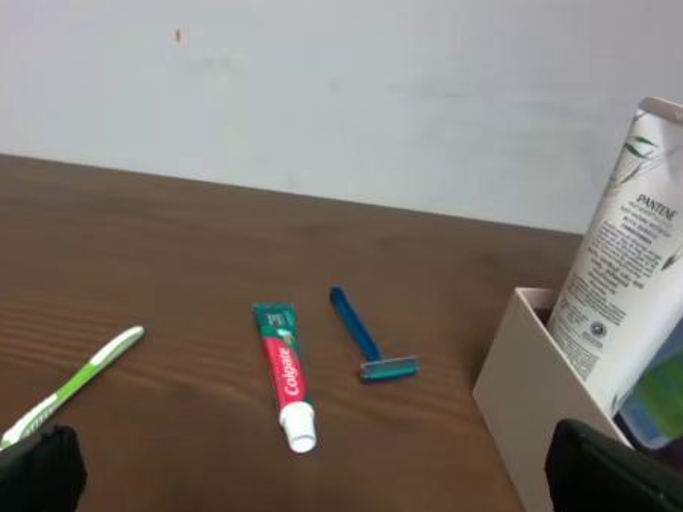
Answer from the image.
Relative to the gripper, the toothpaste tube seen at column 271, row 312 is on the left.
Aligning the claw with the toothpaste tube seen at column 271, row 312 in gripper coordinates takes 2.6 cm left and 12.8 cm down.
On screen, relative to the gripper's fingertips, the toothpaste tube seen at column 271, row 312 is higher.
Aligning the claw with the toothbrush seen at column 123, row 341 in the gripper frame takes 12.8 cm left and 12.4 cm down.
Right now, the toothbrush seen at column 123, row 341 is 28.5 cm from the gripper tips.
